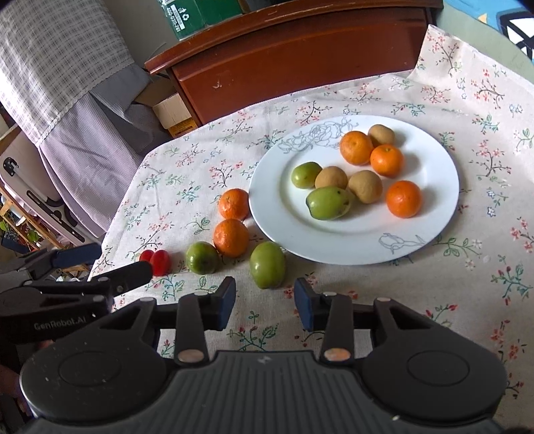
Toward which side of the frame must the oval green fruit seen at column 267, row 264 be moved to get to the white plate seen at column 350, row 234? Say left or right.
right

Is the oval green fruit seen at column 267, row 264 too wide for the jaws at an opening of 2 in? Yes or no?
No

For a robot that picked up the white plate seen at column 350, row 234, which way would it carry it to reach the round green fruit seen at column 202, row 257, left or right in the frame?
left

